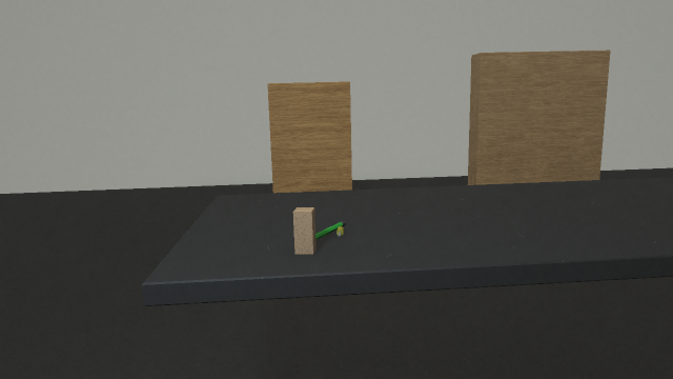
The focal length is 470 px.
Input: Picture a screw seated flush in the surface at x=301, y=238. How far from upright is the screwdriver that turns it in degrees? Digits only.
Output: 90
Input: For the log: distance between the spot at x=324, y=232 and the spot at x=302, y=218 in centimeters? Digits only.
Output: 10.0
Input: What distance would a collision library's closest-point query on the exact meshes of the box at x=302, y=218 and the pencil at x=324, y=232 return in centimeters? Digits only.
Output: 3.4
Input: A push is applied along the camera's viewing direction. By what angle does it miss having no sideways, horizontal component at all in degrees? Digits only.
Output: 79
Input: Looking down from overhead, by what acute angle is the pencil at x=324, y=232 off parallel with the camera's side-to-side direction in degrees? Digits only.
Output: 60
